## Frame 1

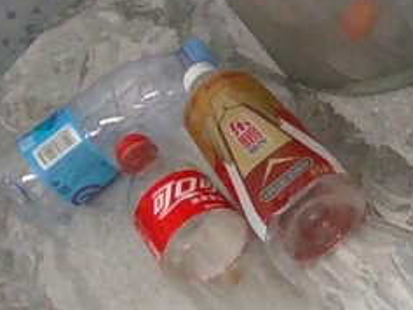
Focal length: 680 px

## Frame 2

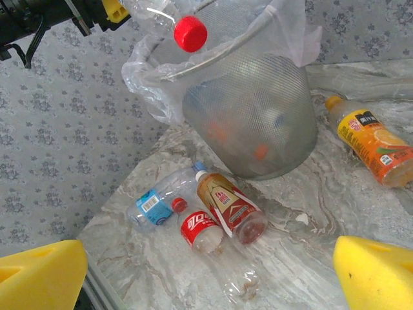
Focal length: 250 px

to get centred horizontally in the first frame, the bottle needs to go left.
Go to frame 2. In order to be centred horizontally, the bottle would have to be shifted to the left.
